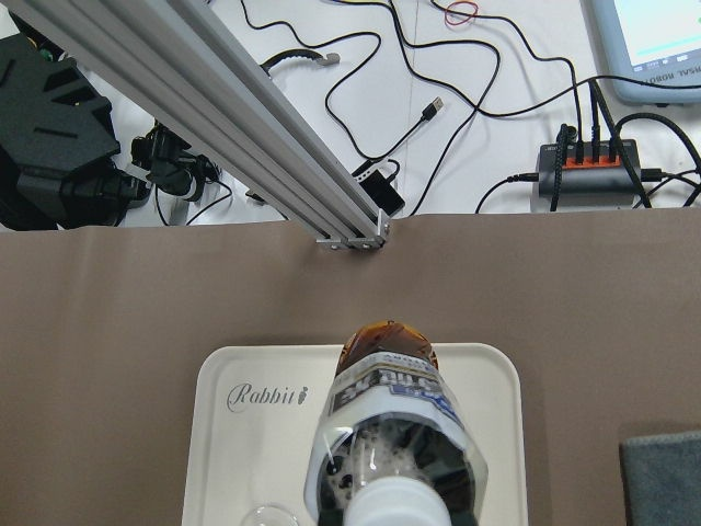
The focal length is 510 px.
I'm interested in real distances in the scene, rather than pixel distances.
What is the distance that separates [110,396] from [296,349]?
0.231 m

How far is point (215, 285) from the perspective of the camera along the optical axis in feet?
1.788

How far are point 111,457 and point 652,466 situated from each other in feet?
1.641

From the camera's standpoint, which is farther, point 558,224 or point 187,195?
point 187,195

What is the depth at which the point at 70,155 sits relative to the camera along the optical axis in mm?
682

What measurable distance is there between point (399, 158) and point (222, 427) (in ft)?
1.203

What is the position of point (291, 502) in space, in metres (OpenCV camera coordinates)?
(-0.053, 0.214, 0.450)

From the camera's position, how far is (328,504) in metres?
0.141

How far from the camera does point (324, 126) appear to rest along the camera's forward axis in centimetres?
68.0

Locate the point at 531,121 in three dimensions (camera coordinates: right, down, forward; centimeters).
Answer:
(20.4, -16.0, 57.6)

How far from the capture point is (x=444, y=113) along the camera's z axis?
0.620 meters

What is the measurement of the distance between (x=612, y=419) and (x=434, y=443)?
0.302 metres

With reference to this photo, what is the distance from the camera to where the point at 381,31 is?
0.689m

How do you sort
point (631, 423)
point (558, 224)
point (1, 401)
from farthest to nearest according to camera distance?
1. point (1, 401)
2. point (558, 224)
3. point (631, 423)

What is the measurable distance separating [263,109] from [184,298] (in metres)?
0.332

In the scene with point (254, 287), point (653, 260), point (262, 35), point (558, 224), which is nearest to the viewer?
point (653, 260)

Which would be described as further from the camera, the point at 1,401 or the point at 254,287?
the point at 1,401

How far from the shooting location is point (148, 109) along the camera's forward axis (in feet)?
0.895

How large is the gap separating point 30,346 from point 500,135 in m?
0.618

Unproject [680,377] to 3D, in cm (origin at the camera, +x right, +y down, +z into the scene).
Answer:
(24.3, 8.6, 37.2)

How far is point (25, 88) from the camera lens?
27.79 inches

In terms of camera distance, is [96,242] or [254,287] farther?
[96,242]

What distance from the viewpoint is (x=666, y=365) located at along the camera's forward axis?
0.378 m
